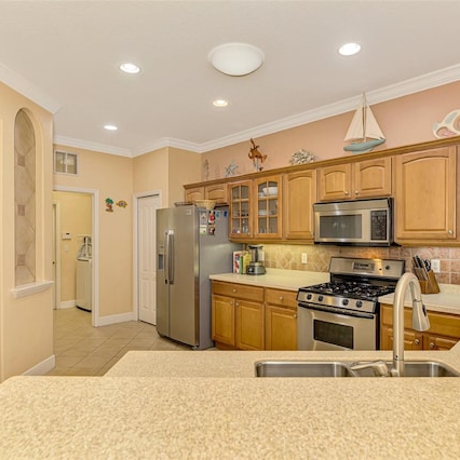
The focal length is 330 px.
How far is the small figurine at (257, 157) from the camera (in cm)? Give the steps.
Endpoints: (249, 142), (263, 166)
Physical span ≈ 35.5 cm
Span in pixels = √((263 - 249)² + (166 - 142)²) = 28 px
Depth = focal length · physical span / span in pixels = 330 · 35.5 / 28 = 418.4 cm
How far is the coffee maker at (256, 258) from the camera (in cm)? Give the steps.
Endpoints: (256, 244), (256, 275)
Physical span ≈ 38.1 cm
Span in pixels = 275 - 244 = 31 px
Depth = focal length · physical span / span in pixels = 330 · 38.1 / 31 = 405.6 cm
